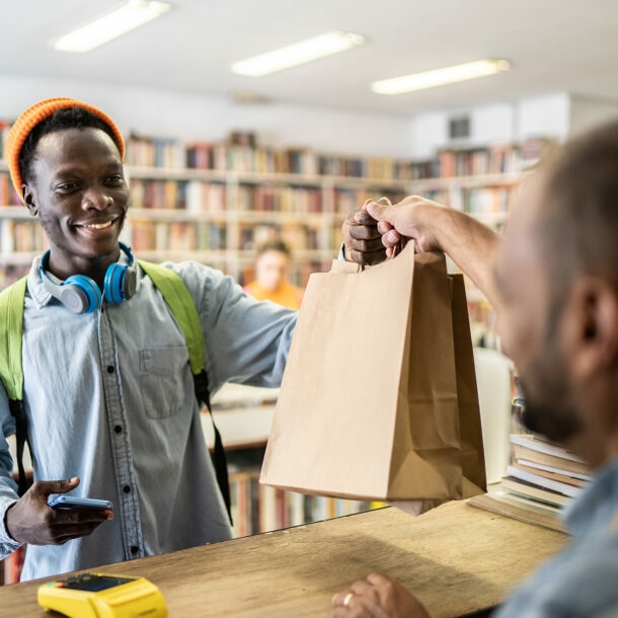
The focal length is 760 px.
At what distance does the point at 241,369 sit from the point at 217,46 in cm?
411

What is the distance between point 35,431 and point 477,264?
2.76 ft

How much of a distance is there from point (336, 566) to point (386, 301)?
386 millimetres

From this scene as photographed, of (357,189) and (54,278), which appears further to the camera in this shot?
(357,189)

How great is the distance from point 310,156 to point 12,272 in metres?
3.01

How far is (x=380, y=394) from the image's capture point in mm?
988

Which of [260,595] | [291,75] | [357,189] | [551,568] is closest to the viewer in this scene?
[551,568]

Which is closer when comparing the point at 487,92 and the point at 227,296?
the point at 227,296

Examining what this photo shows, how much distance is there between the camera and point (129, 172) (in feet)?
21.5

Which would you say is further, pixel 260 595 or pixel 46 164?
pixel 46 164

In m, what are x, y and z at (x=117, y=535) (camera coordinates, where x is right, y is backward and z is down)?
(-0.35, -1.38, 0.41)

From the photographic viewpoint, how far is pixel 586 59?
555 cm

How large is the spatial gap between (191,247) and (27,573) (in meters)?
5.60

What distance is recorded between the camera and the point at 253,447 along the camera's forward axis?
3016mm

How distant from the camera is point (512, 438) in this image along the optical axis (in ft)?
4.62

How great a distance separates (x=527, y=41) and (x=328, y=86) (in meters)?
2.08

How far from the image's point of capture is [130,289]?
57.8 inches

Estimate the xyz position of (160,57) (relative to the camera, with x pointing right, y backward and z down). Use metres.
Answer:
(-1.08, -5.54, -1.83)

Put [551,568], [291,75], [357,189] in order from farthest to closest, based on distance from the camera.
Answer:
1. [357,189]
2. [291,75]
3. [551,568]

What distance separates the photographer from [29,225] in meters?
6.16

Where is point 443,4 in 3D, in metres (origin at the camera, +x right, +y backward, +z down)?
(0.74, -4.23, -1.69)

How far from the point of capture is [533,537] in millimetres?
1221

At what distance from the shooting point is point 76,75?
620 centimetres
